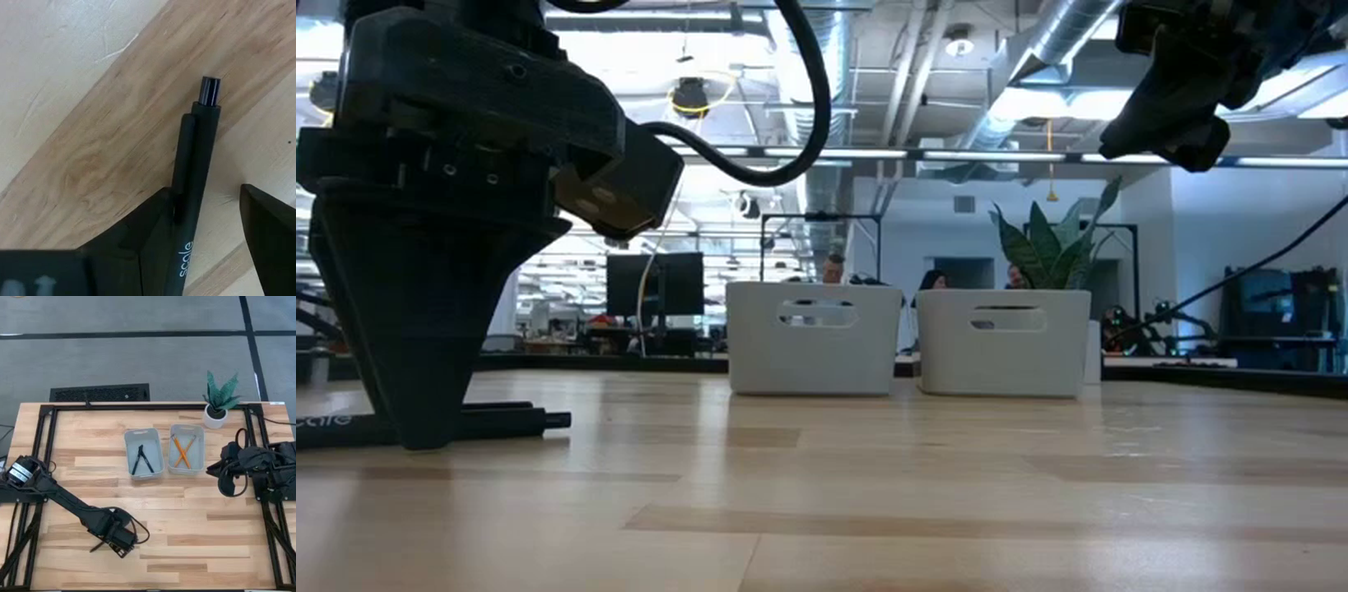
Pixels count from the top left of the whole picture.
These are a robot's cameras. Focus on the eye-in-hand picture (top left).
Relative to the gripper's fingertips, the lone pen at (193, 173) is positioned 0.5 centimetres to the left, 1.6 centimetres up and 1.1 centimetres back.
